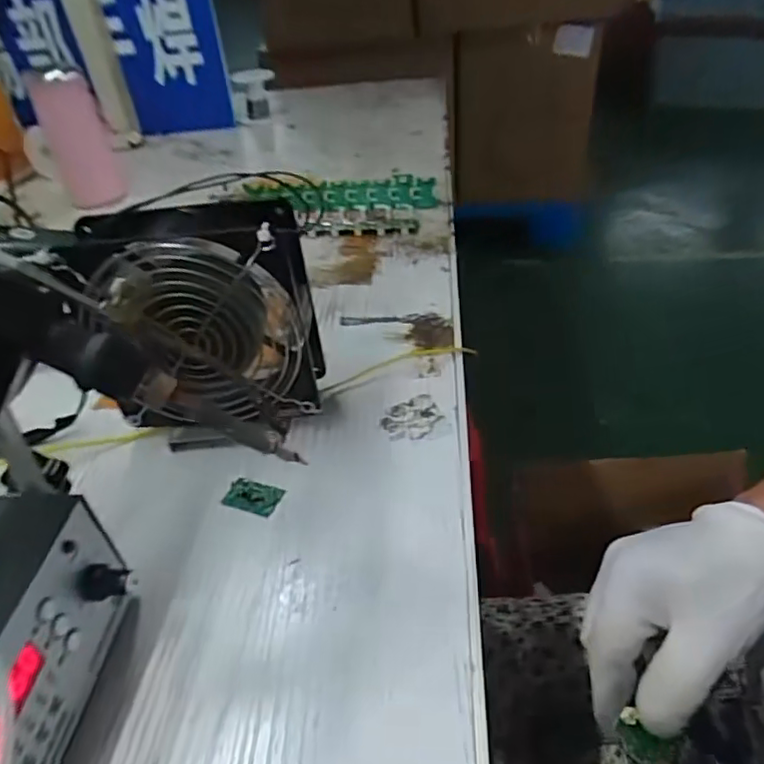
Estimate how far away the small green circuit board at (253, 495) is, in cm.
32.0
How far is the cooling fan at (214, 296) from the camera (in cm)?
33.3
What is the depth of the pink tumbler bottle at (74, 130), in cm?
69.0
